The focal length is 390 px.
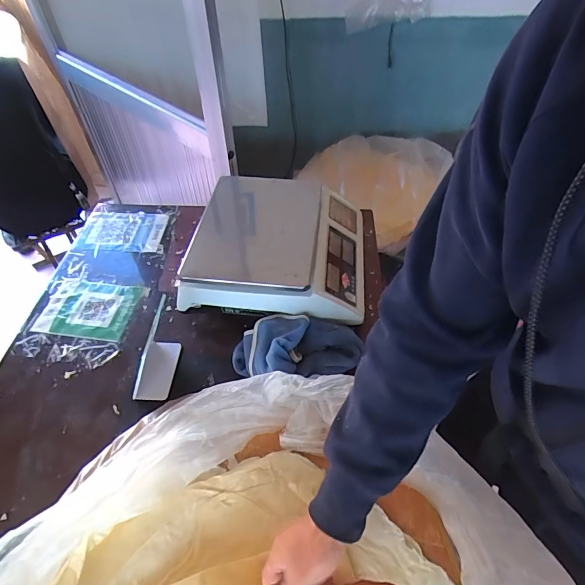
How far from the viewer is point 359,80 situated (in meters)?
1.305

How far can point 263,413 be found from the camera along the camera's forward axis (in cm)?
58.7

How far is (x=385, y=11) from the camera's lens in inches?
44.38

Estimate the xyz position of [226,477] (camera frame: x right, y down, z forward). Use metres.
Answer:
(-0.093, 0.260, 0.552)

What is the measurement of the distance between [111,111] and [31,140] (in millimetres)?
426

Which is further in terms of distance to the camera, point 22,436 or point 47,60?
point 47,60

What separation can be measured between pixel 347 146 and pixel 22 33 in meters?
1.201

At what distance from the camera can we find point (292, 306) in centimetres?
67.5

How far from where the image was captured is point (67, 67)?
124.5cm

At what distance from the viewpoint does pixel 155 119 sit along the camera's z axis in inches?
44.58

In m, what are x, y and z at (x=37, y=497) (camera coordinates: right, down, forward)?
(-0.358, 0.287, 0.550)

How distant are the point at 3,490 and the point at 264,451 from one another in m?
0.377

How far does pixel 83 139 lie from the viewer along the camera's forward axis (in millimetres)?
1578

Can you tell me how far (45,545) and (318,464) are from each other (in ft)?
1.129

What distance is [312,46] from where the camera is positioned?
118.8 centimetres

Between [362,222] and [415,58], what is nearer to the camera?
[362,222]

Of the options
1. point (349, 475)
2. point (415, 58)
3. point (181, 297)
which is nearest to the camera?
point (349, 475)

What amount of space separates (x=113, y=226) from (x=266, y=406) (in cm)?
60.3

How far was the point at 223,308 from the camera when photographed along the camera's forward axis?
2.301ft

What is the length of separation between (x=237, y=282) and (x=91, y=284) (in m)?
0.353

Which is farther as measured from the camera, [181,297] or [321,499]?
[181,297]

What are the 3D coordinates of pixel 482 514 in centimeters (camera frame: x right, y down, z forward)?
(20.8, 24.4, 43.1)

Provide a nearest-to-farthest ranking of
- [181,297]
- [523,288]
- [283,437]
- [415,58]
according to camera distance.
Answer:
[523,288], [283,437], [181,297], [415,58]
